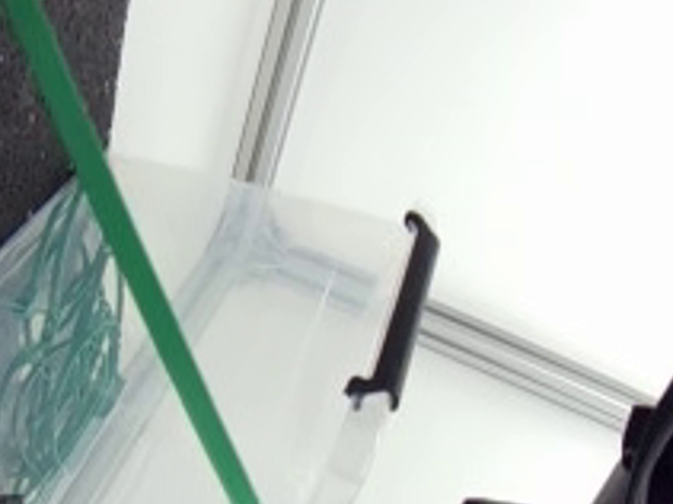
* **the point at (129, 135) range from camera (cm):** 44.4
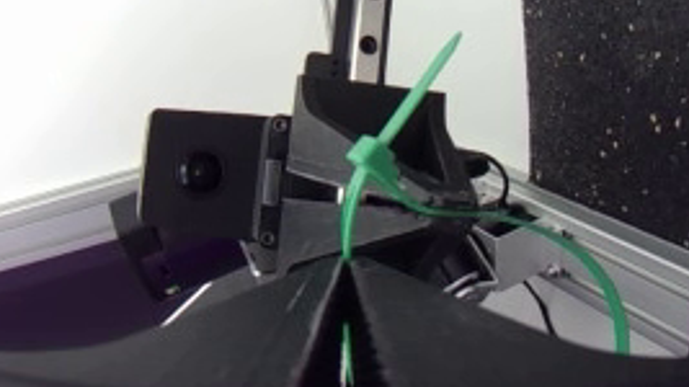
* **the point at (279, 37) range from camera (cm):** 79.8
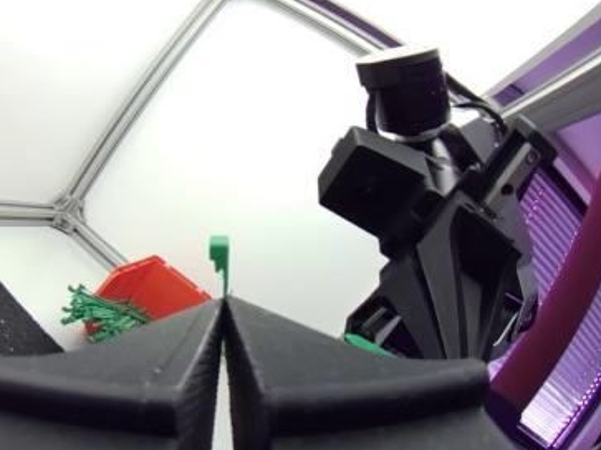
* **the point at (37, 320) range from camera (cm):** 43.3
